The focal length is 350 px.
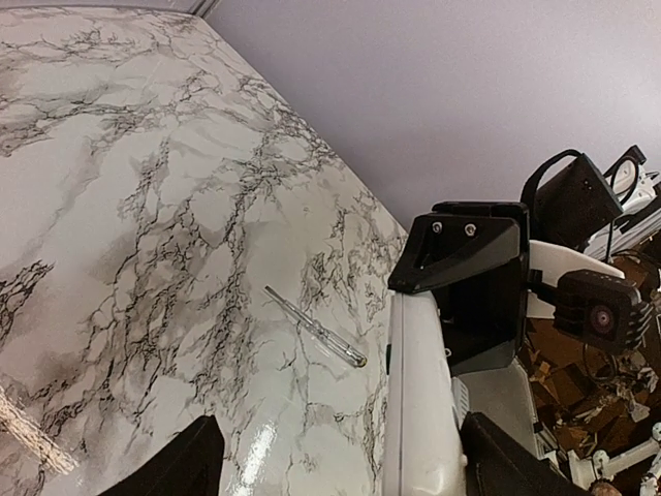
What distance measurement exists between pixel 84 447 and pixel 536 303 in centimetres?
28.0

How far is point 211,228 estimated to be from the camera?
1.007 ft

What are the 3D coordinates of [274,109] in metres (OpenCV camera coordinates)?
(-0.109, -0.253, 0.562)

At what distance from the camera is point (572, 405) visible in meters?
2.382

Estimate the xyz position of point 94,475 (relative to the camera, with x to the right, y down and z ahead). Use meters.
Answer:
(-0.131, 0.119, 0.131)

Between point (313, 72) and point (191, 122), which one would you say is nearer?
point (191, 122)

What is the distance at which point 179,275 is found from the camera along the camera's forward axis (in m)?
0.253

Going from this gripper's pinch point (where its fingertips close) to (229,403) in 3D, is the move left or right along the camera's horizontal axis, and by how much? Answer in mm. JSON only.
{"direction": "left", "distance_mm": 77}

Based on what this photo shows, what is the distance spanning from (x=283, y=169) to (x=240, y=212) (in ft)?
0.465

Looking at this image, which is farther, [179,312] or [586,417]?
[586,417]

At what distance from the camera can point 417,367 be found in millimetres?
98

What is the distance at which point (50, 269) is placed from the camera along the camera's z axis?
0.561 feet

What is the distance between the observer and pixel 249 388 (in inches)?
9.67

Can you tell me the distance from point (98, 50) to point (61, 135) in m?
0.171

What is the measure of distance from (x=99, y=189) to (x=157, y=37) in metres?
0.333

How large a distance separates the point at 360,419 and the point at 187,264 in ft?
0.707

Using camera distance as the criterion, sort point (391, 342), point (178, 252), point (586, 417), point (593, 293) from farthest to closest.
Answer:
point (586, 417) > point (178, 252) > point (593, 293) > point (391, 342)

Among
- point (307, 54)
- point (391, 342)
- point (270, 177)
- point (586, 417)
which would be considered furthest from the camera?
point (586, 417)

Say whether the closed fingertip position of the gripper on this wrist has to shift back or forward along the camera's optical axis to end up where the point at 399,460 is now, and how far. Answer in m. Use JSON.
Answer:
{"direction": "back", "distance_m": 0.025}

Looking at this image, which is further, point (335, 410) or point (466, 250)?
point (335, 410)

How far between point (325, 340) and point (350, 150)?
45.7 cm

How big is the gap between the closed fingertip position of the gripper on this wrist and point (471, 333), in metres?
0.137

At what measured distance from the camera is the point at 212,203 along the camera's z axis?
326 millimetres

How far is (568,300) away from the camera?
6.18 inches

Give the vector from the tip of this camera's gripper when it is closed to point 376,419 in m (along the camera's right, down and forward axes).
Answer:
(0.039, 0.114, 0.236)

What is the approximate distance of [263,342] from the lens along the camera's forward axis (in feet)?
0.925

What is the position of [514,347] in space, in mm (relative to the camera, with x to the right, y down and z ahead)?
(107, 55, 187)
